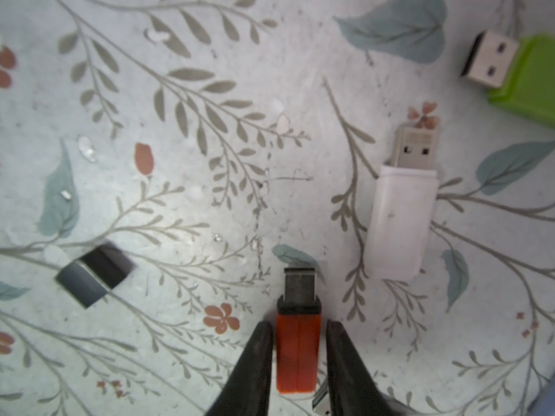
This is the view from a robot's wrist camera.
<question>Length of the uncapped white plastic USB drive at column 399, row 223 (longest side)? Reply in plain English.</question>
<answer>Roughly 1.9 in at its longest.</answer>
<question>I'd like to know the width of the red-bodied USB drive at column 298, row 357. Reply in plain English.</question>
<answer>About 0.7 in.</answer>
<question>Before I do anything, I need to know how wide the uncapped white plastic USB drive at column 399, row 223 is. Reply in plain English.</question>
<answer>I'd put it at 0.8 in.</answer>
